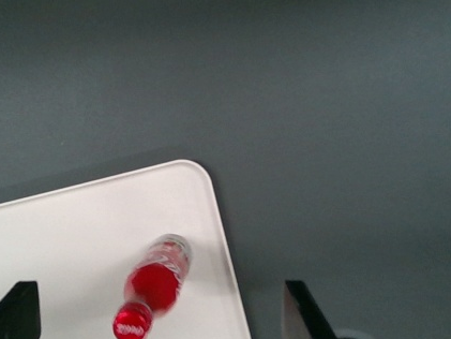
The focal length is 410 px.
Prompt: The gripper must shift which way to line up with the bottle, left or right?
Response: left

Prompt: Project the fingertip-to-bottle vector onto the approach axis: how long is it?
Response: approximately 0.196 metres

